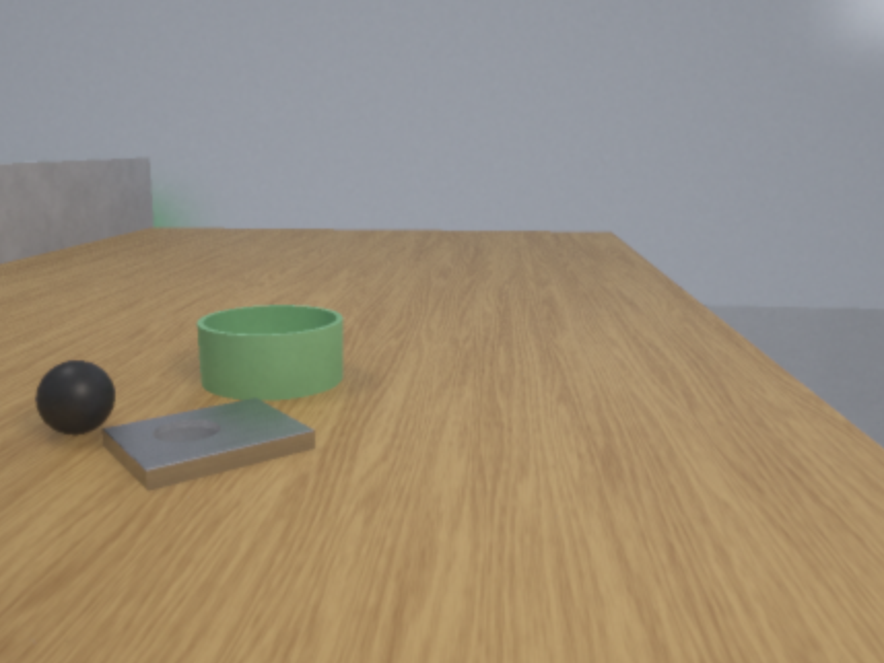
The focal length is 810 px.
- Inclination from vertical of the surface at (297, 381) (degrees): 2
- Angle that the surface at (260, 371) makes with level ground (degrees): 89
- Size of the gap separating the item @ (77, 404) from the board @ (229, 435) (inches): 0.5
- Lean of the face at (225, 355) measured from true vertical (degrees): 1
